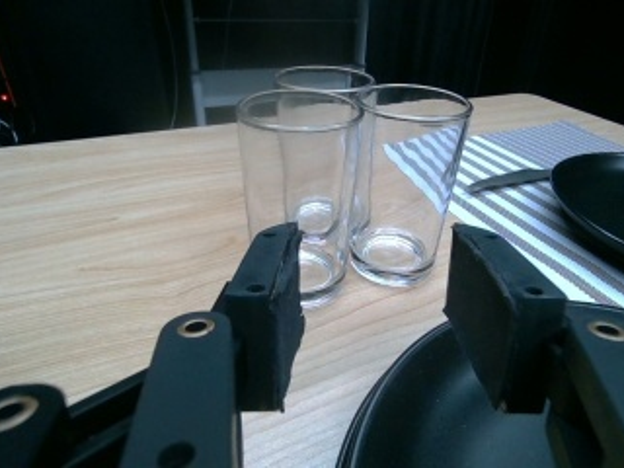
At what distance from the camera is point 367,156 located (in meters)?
0.223

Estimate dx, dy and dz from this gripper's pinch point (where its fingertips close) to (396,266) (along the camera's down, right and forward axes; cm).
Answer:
(1.2, 3.6, 14.3)

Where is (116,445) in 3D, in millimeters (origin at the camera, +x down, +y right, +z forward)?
(31, -29, 64)

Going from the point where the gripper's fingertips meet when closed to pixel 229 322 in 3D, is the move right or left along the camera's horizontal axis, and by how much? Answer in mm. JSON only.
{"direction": "left", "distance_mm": 30}

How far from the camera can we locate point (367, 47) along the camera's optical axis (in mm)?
2162

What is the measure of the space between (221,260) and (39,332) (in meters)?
0.106

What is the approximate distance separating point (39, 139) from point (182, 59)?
25.40 inches

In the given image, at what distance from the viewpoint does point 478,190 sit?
1.234 ft

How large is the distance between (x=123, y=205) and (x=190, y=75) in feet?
5.013

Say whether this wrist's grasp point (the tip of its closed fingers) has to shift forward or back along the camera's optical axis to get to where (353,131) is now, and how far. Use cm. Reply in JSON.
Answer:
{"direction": "forward", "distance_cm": 8.5}

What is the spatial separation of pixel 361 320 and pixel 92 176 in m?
0.281

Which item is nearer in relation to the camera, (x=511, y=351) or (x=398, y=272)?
(x=511, y=351)

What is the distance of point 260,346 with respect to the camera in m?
0.078

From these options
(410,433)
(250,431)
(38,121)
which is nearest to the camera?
(410,433)

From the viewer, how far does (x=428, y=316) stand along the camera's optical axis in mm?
243

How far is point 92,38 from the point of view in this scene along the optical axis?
1471mm

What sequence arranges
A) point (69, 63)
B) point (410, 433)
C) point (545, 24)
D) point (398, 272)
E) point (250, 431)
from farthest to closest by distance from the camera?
point (69, 63) > point (545, 24) > point (398, 272) > point (250, 431) > point (410, 433)

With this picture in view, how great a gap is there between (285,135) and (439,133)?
0.256 feet

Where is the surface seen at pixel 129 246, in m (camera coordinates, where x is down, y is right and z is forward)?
(0.009, -0.124, 0.295)

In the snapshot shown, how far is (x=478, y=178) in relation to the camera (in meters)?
0.397

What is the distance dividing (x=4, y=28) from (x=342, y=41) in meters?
1.305

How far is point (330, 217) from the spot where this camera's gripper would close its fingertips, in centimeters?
10.6

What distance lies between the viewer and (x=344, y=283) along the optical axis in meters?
0.266

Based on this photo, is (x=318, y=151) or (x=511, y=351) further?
(x=318, y=151)

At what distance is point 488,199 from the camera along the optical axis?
0.363m

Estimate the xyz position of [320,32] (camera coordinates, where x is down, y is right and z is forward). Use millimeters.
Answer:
(-918, 42, 1924)

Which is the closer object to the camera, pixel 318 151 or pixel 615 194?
pixel 318 151
